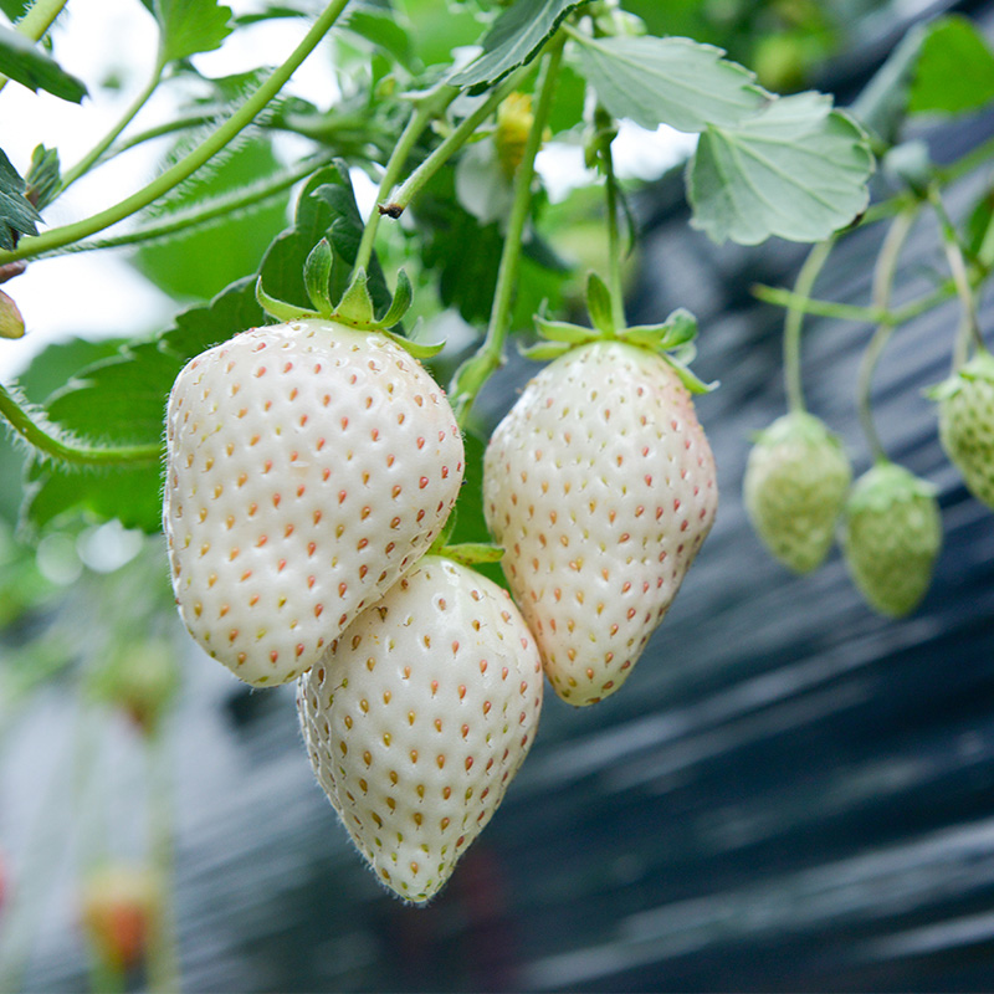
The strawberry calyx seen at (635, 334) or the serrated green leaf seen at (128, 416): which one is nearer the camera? strawberry calyx
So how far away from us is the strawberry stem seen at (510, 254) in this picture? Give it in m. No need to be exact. 0.18
